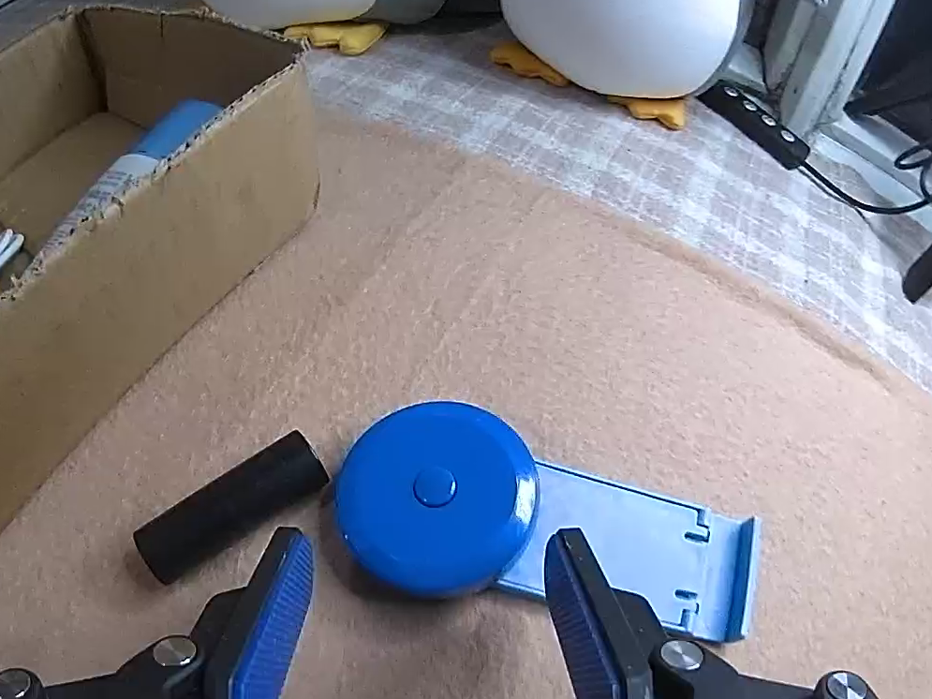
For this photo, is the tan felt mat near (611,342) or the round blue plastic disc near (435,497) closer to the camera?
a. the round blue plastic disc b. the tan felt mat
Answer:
a
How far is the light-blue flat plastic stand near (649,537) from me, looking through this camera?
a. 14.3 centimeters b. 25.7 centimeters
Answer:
a
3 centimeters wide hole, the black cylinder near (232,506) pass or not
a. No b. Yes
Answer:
b
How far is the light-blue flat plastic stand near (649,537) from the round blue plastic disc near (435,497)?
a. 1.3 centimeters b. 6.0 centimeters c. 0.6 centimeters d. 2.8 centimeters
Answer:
b
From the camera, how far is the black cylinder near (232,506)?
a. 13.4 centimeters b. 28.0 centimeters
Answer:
a
